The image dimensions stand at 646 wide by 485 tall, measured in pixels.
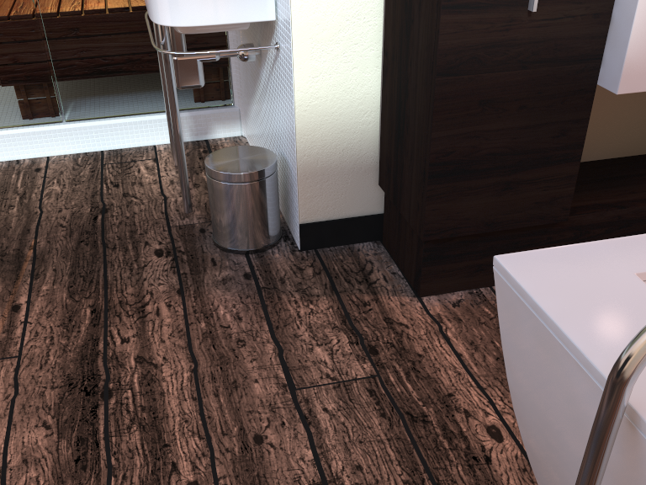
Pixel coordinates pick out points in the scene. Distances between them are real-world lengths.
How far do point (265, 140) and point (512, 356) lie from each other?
173 cm

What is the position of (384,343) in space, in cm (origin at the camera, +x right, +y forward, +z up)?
(16, 190, -26)

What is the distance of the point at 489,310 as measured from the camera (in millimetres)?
2019

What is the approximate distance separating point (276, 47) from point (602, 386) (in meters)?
1.55

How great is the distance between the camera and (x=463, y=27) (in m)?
1.63

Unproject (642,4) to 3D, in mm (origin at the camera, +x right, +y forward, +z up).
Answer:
(684, 1624, 510)

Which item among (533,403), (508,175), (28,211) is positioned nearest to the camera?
(533,403)

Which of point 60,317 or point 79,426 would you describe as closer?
point 79,426

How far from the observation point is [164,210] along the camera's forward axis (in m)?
2.55

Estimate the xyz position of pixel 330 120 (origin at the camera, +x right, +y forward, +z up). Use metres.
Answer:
(0.02, 2.09, 0.34)

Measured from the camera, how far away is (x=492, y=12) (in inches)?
64.3

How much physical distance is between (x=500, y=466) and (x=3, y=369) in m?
1.20

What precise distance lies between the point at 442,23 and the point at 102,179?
1.60 m

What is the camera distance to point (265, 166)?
217cm

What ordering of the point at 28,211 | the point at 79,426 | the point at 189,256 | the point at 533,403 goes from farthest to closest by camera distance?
the point at 28,211 > the point at 189,256 > the point at 79,426 > the point at 533,403

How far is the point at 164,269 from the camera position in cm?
222

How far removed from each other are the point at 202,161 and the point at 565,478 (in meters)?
2.15

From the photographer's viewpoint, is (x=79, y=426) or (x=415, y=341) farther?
(x=415, y=341)

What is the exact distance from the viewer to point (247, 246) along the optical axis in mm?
2271

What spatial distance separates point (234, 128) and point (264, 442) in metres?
1.78

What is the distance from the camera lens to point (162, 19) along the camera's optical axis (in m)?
2.02

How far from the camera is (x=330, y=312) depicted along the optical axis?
2014 millimetres
